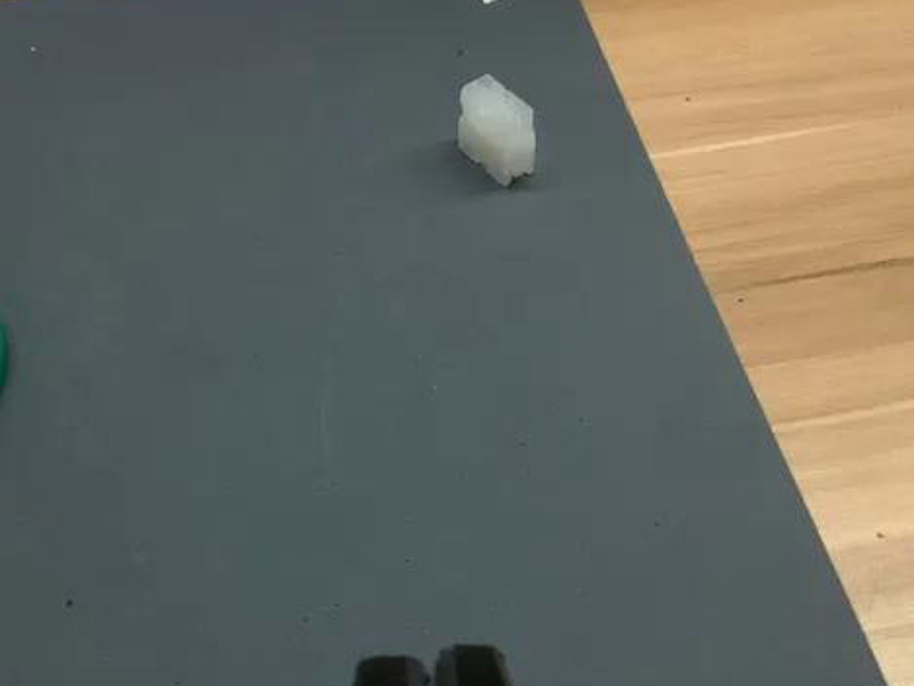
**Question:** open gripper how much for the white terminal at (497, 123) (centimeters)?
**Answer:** 3.1 cm

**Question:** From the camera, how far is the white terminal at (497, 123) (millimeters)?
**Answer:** 364 mm

